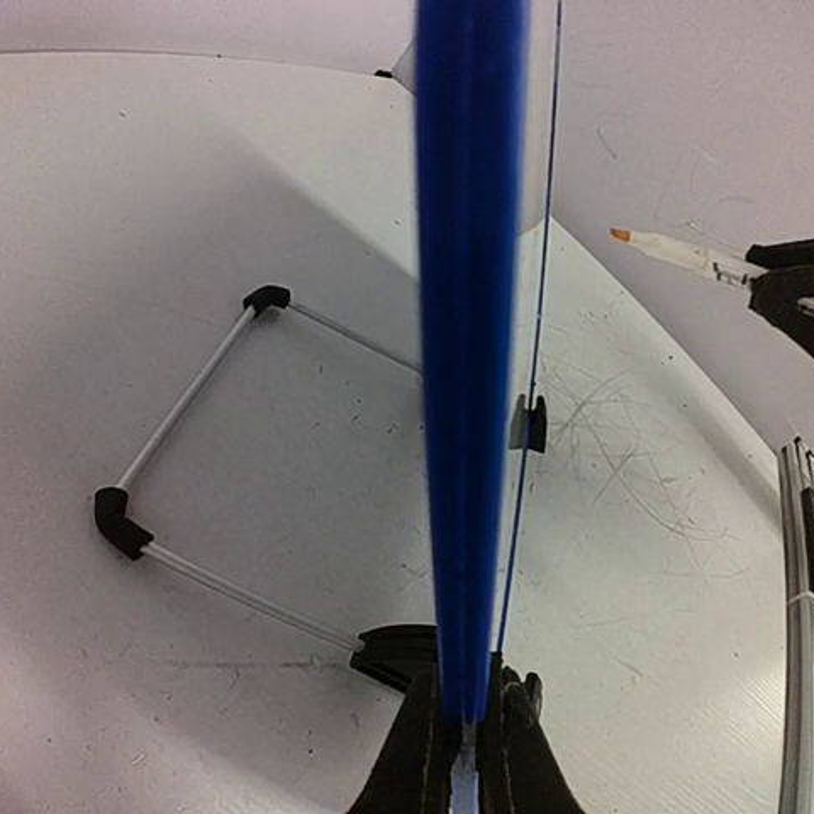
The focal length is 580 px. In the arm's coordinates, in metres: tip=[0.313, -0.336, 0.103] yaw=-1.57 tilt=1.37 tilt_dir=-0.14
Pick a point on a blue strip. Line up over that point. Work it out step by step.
Blue strip: pixel (472, 41)
Spot straight below the gripper: (281, 772)
Error right in the image ≈ -0.055 m (as if seen from straight overhead; perspective puts the point's pixel right of the landing spot)
Error up in the image ≈ -0.004 m
Image right, in the arm's axes = (cos(yaw), sin(yaw)) = (cos(-1.57), sin(-1.57)) = (0.001, -1.000)
Image up, in the arm's axes = (-sin(yaw), cos(yaw)) = (1.000, 0.001)
Move = error right × image right + error up × image up = -0.055 × (0.001, -1.000) + (-0.004) × (1.000, 0.001) = (-0.004, 0.055) m
New position = tip + move = (0.313, -0.336) + (-0.004, 0.055) = (0.309, -0.281) m
Distance to move = √((-0.004)² + 0.055²) = 0.055 m
Lined up to begin with (within 0.02 m)? 0.055 ≥ 0.02, so no
